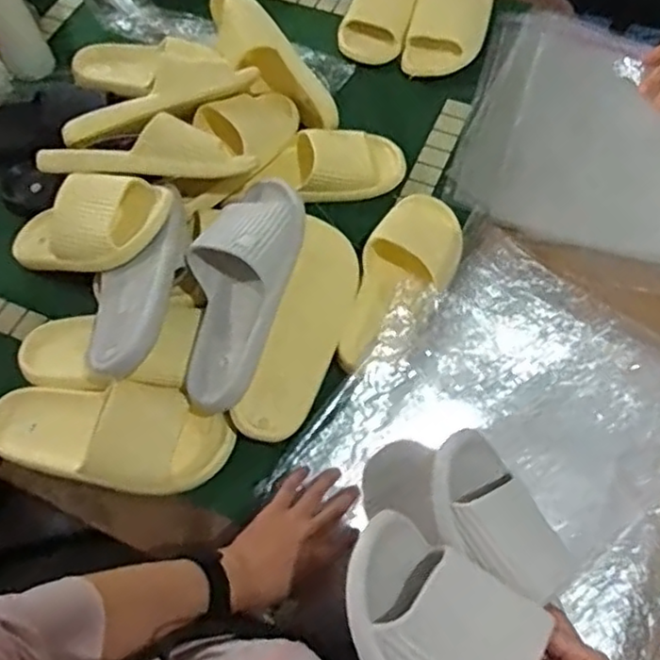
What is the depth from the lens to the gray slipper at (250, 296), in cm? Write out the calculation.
Edge pixels: (278, 179), (195, 406)
Actual size parallel to the image plane ≈ 25.1 cm
Size in pixels = √((278 - 195)² + (406 - 179)²) = 242 px
Focal length ≈ 660 px
Depth = focal length · actual size / size in pixels = 660 · 25.1 / 242 = 68.5 cm
